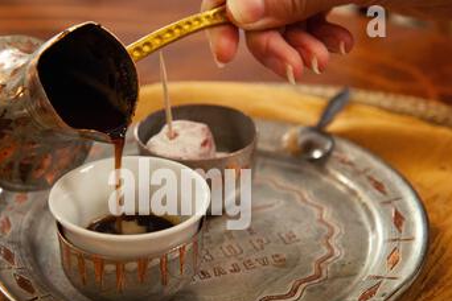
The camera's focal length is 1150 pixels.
Estimate the distance between the camera and the copper coffee pot.
Answer:
Roughly 18.0 inches from the viewpoint.
How far does the copper coffee pot @ (48, 99) sit from the white ceramic cup @ (94, 206)?
Answer:
Straight line: 2.6 inches.
How far does the camera sit from point (335, 79)?
Answer:
Around 27.2 inches.
Depth to the white ceramic cup, please.
Answer:
The depth is 19.9 inches.
Give me the range from the camera to the metal spoon.
Answer:
Maybe 24.0 inches.
